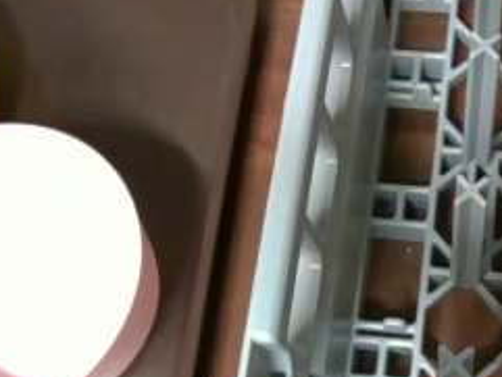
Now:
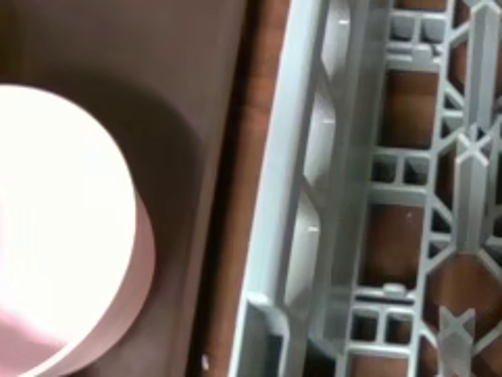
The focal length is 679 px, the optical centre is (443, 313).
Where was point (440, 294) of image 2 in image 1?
[439, 328]
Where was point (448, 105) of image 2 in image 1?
[448, 142]
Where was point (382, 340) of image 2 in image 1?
[382, 373]
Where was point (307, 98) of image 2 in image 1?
[310, 138]
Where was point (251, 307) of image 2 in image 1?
[254, 344]
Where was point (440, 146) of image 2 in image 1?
[439, 183]
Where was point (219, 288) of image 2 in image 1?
[222, 321]
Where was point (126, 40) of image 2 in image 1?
[133, 78]
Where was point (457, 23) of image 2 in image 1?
[456, 63]
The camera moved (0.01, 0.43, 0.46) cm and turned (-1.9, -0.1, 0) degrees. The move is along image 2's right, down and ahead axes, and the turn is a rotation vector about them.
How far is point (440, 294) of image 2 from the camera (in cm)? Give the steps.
Match in image 1: (439, 328)
Lens distortion: small
With the camera's turn undone = (439, 328) rotated by (1.9, 0.1, 0) degrees = (440, 305)
Parallax in y = 305 - 294 = 11 px
Pixels from centre = 305 - 313 = -8 px
Depth = (focal length · move down - pixels from centre · move ahead) / parallax = (679 · 0.43 - (-8) · 0.46) / 11 = (291.97 - (-3.68)) / 11 = 295.65 / 11 = 26.9 cm
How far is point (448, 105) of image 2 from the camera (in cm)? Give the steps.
Match in image 1: (448, 142)
Lens distortion: small
With the camera's turn undone = (448, 142) rotated by (1.9, 0.1, 0) degrees = (449, 118)
Parallax in y = 118 - 105 = 13 px
Pixels from centre = 118 - 313 = -195 px
Depth = (focal length · move down - pixels from centre · move ahead) / parallax = (679 · 0.43 - (-195) · 0.46) / 13 = (291.97 - (-89.7)) / 13 = 381.67 / 13 = 29.4 cm
